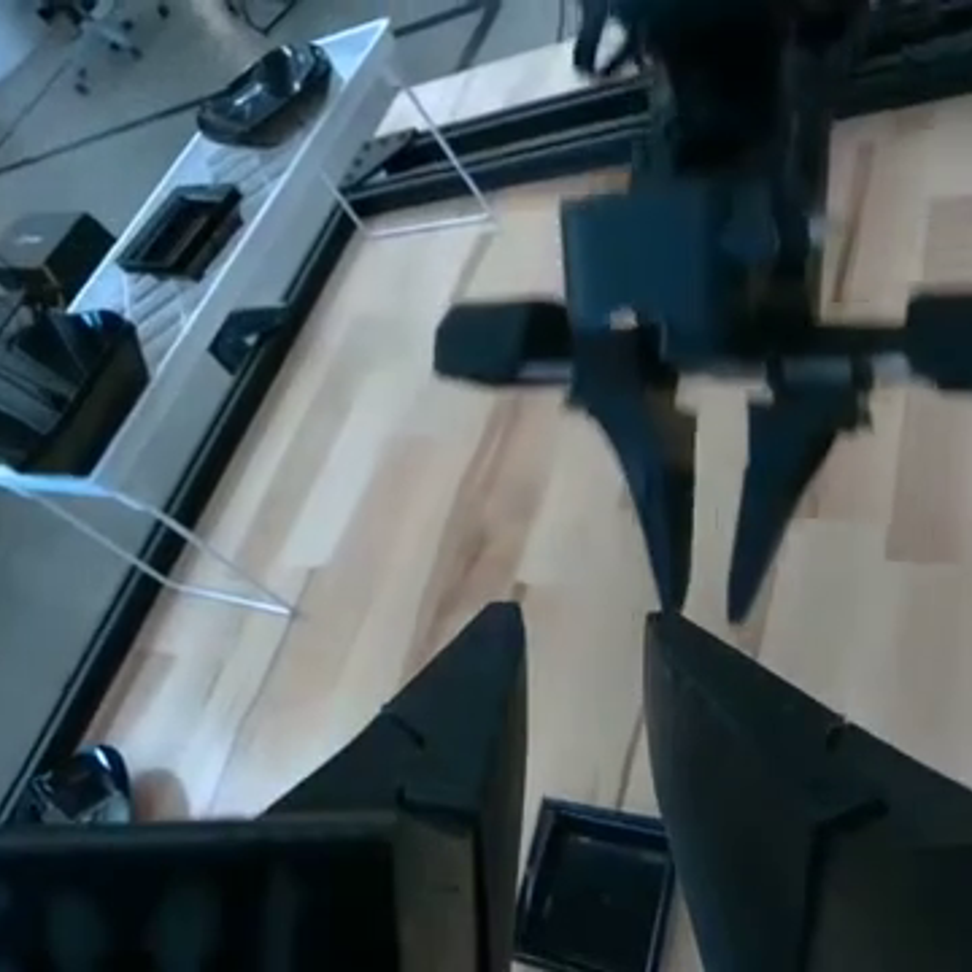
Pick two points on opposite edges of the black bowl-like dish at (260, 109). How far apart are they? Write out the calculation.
Actual span ≈ 8.2 cm
Edge pixels: (217, 142), (325, 57)
Span in the image = sqrt((325 - 217)^2 + (142 - 57)^2) = 137 px
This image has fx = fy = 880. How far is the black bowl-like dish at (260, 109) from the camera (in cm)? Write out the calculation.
Depth = focal length * actual span / span in the image = 880 * 8.2 / 137 = 52.7 cm
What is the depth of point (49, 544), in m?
2.35
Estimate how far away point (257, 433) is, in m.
0.64
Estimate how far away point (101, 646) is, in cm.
55.6
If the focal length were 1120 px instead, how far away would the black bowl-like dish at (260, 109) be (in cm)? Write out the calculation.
Depth = focal length * actual span / span in the image = 1120 * 8.2 / 137 = 67.0 cm
